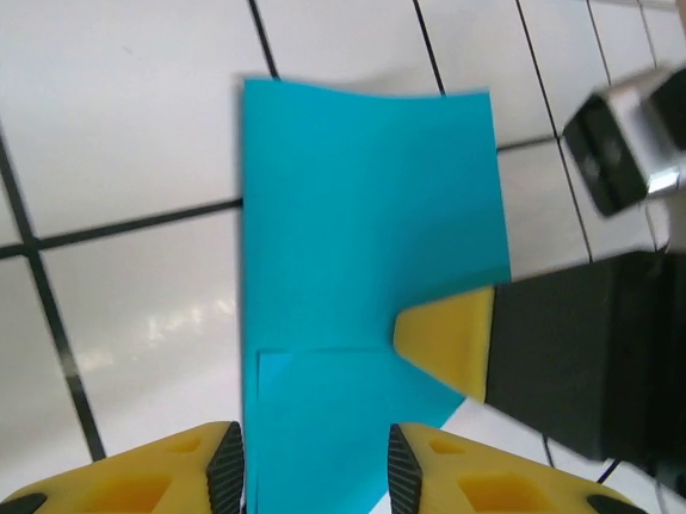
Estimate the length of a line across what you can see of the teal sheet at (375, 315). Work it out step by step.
Physical size ≈ 16.6 cm
Edges: (375, 96), (375, 503)
Apparent size = 503 - 96 = 407 px
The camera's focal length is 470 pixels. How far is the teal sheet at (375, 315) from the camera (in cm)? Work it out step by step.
Distance = focal length · physical size / apparent size = 470 · 16.6 / 407 = 19.2 cm
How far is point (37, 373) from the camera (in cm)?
13.0
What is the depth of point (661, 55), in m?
0.418
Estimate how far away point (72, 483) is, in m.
0.067
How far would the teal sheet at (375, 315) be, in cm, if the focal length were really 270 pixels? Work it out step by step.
Distance = focal length · physical size / apparent size = 270 · 16.6 / 407 = 11.0 cm
